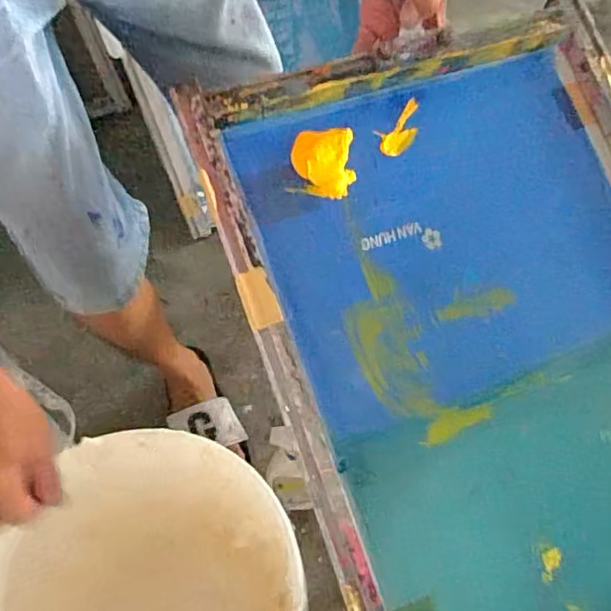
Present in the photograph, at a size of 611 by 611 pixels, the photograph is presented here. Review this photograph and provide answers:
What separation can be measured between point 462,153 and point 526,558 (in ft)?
1.175

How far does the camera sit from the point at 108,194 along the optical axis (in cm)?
56.7

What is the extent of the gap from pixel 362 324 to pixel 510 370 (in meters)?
0.139

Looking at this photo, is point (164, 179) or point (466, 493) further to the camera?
point (164, 179)

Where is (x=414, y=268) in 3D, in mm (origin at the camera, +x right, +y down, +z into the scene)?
(98, -32, 490)

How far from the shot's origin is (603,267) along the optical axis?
500 mm

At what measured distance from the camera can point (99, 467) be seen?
0.627 metres

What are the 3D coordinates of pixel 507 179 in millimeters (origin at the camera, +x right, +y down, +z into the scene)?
(194, -120, 522)

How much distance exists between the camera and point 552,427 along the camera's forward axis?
46.8cm

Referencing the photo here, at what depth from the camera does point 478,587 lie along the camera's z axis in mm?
422

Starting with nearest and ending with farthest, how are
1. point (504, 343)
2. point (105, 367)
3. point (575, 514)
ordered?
point (575, 514) → point (504, 343) → point (105, 367)

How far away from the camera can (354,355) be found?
0.469m

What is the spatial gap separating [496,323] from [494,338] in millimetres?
14

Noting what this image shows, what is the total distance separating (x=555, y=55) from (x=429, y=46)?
14.1cm

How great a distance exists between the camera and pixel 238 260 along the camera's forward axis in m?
0.458

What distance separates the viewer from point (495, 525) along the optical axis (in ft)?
1.440

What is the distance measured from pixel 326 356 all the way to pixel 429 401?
95mm

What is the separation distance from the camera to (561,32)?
534 millimetres

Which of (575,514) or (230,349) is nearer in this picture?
(575,514)

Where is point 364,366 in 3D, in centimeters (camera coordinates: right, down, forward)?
(5.1, 5.1, 46.8)

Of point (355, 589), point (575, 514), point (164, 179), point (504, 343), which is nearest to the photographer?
point (355, 589)

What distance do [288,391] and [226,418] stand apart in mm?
498
